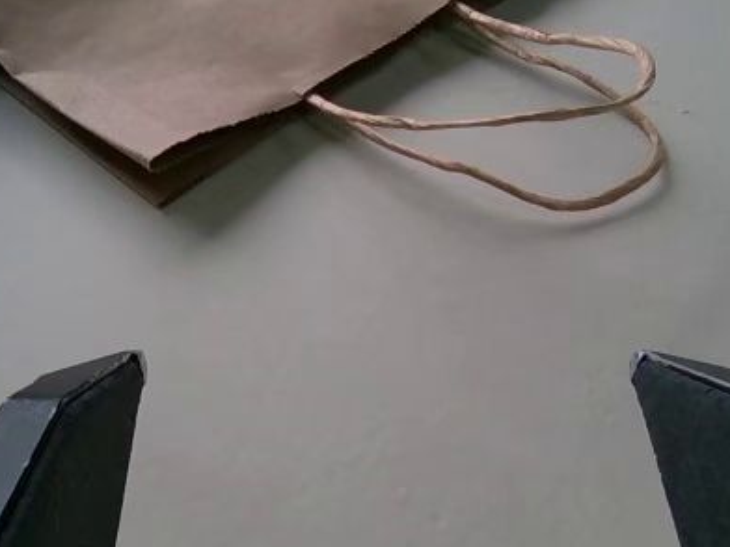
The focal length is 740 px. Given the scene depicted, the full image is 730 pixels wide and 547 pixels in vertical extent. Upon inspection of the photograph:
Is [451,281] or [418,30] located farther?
[418,30]

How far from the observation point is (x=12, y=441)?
69mm

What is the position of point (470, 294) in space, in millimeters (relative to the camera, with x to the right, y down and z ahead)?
(27, 6, 193)

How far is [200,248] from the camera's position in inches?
7.71

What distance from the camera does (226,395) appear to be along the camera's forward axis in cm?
17.0

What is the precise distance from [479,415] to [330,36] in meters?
0.135

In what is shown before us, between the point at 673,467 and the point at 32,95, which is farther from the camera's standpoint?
the point at 32,95

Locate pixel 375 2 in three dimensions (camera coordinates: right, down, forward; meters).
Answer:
(0.003, -0.091, 0.254)

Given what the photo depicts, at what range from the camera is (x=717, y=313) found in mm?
194

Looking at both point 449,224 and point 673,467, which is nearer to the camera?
point 673,467

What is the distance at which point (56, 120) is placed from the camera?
0.221 meters

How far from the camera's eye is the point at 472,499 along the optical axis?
0.157 m

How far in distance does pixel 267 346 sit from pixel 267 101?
0.262 ft

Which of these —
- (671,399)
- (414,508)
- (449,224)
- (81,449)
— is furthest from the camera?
(449,224)

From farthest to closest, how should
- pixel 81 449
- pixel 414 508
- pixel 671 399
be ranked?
1. pixel 414 508
2. pixel 671 399
3. pixel 81 449

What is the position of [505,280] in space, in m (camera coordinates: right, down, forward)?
(0.037, 0.002, 0.196)

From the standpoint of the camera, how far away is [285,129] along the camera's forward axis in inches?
8.82

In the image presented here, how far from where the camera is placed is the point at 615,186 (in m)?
0.219

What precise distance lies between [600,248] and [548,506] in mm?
79

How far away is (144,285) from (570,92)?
0.148 metres

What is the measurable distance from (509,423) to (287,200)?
0.087m

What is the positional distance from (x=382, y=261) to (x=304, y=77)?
0.069 metres

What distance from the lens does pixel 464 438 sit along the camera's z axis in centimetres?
16.7
